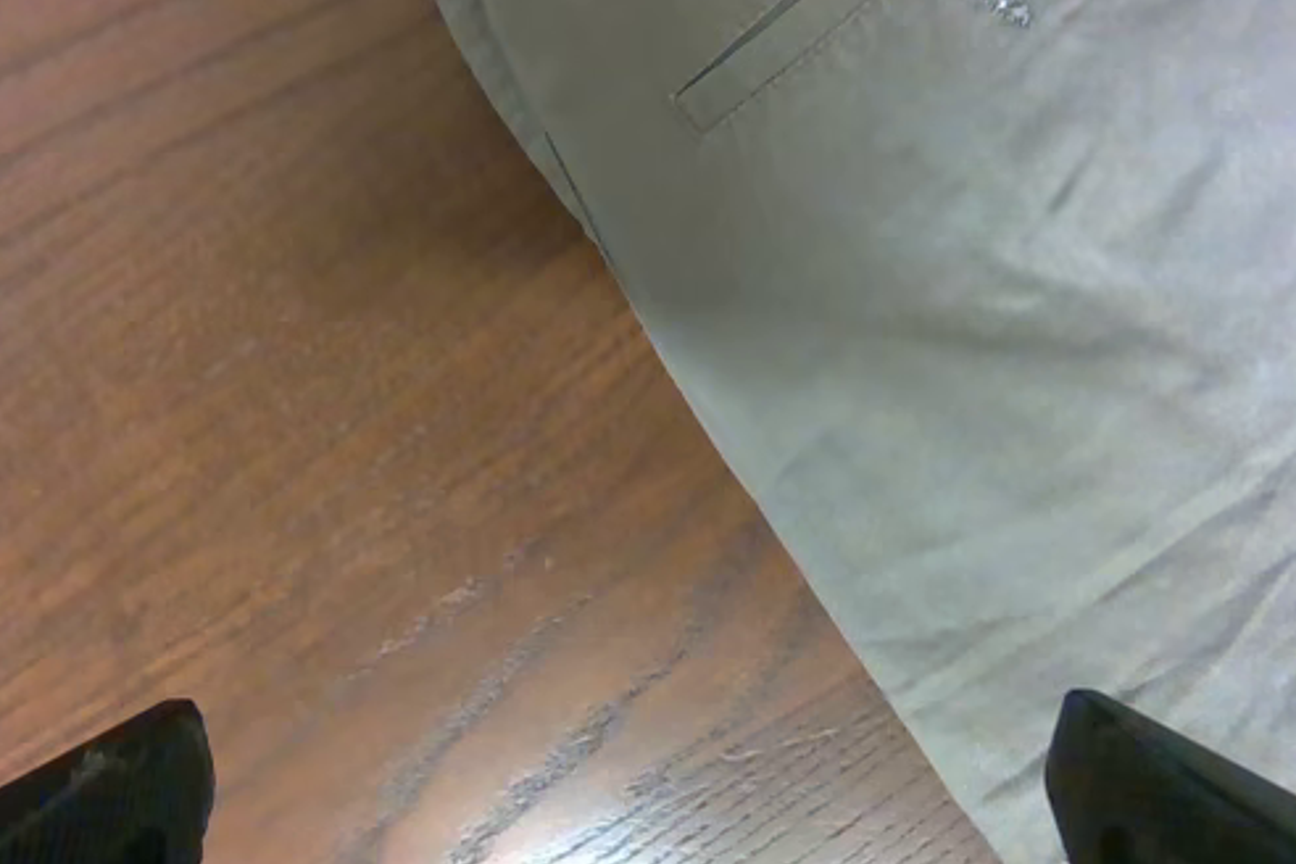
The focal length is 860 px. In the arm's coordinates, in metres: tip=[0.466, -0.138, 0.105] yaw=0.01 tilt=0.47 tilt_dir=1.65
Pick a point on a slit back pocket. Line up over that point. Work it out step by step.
Slit back pocket: at (762, 48)
Where the gripper would land: (639, 620)
Error right in the image ≈ 0.026 m
Error up in the image ≈ 0.129 m
Image right, in the arm's axes = (cos(yaw), sin(yaw)) = (cos(0.01), sin(0.01)) = (1.000, 0.010)
Image up, in the arm's axes = (-sin(yaw), cos(yaw)) = (-0.010, 1.000)
Move = error right × image right + error up × image up = 0.026 × (1.000, 0.010) + 0.129 × (-0.010, 1.000) = (0.025, 0.129) m
Target = tip + move = (0.466, -0.138) + (0.025, 0.129) = (0.491, -0.009) m
Distance to move = √(0.025² + 0.129²) = 0.131 m
Lined up to begin with (within 0.02 m)? 0.131 ≥ 0.02, so no
